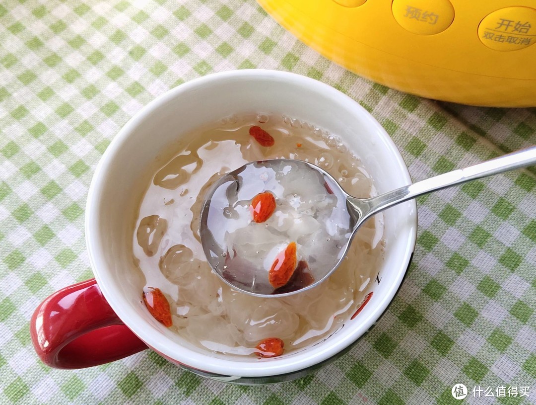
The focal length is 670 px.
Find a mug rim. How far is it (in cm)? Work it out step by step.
Position in the image: (205, 359)
Endpoints: (197, 80), (261, 375)
Apparent size = √((261 - 197)² + (375 - 80)²) = 302 px
Actual size ≈ 10.1 cm
Depth = focal length · actual size / apparent size = 670 · 10.1 / 302 = 22.4 cm
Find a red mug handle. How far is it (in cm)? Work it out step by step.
Position in the image: (80, 329)
Endpoints: (32, 319), (146, 345)
Apparent size = √((146 - 32)² + (345 - 319)²) = 117 px
Actual size ≈ 4.0 cm
Depth = focal length · actual size / apparent size = 670 · 4.0 / 117 = 22.9 cm
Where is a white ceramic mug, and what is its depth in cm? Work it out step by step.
Position in the image: (111, 228)
Endpoints: (35, 346), (373, 121)
Apparent size = √((373 - 35)² + (346 - 121)²) = 406 px
Actual size ≈ 14.8 cm
Depth = focal length · actual size / apparent size = 670 · 14.8 / 406 = 24.4 cm
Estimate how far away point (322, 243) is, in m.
0.251
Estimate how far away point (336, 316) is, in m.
0.250
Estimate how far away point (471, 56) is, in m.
0.253
